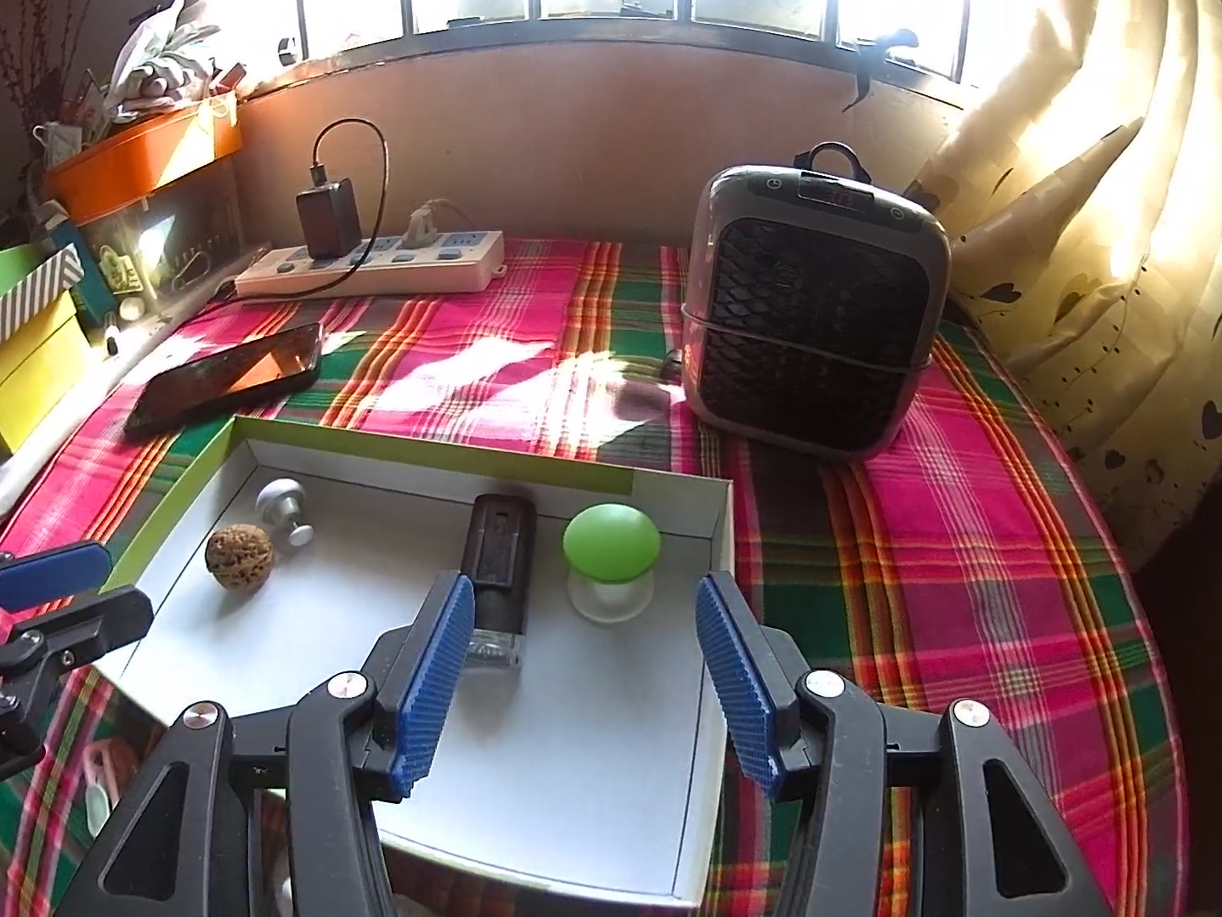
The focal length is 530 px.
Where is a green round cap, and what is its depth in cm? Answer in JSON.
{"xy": [609, 542], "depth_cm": 17.5}
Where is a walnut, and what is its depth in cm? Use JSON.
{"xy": [236, 550], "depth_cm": 17.9}
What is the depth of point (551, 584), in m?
0.199
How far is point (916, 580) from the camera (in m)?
0.194
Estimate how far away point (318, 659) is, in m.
0.172
